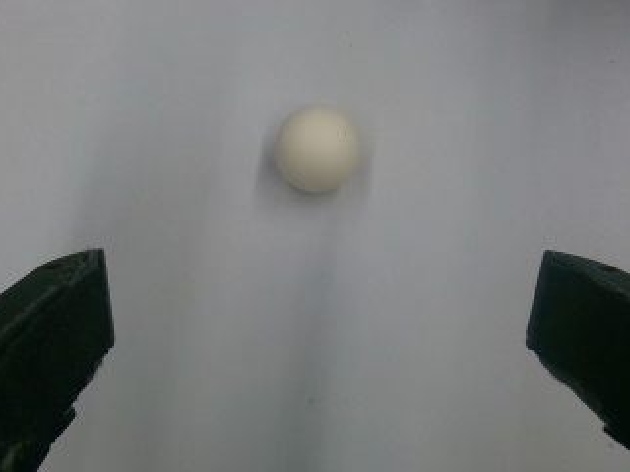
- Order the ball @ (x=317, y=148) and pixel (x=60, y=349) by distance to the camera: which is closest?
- Pixel (x=60, y=349) is closer to the camera.
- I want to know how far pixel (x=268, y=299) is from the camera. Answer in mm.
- Looks like 211 millimeters.
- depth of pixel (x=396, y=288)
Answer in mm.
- Approximately 210 millimeters.
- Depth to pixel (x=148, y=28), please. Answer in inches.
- Depth: 10.1 inches.
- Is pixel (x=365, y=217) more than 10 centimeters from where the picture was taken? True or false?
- true
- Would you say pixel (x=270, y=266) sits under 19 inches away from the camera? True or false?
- true
